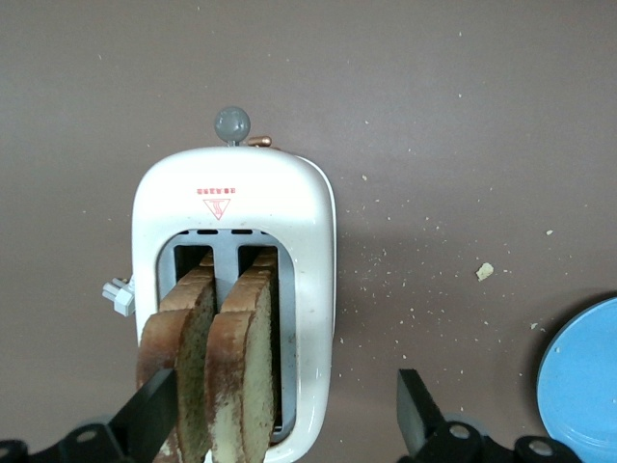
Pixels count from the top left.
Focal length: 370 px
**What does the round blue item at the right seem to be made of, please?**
Probably plastic

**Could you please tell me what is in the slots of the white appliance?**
Two slices of bread

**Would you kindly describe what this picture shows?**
A white toaster holding two slices of bread stands on a crumb-strewn brownish-grey surface, with a round blue dish at the right and black gripper fingers at the bottom.

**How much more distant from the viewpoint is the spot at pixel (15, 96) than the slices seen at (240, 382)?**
approximately 20.3 centimetres

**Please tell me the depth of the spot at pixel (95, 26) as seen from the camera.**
approximately 37.2 centimetres

